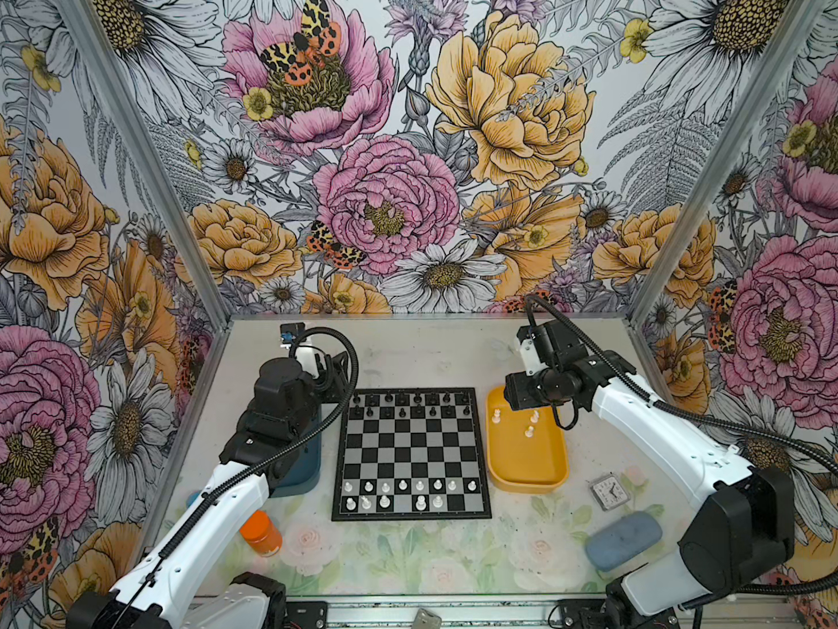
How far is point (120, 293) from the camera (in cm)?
84.8
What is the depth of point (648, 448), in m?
0.53
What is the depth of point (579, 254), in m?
1.12
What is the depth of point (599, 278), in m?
1.19
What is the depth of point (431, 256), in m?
1.12
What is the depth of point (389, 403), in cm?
103.1
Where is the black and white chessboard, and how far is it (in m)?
(422, 457), 0.936 m
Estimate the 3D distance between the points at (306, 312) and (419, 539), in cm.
72.6
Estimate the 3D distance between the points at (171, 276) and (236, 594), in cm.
73.5
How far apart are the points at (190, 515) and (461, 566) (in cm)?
53.0
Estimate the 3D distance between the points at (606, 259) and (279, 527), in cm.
100.8
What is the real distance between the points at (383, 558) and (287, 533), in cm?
19.7
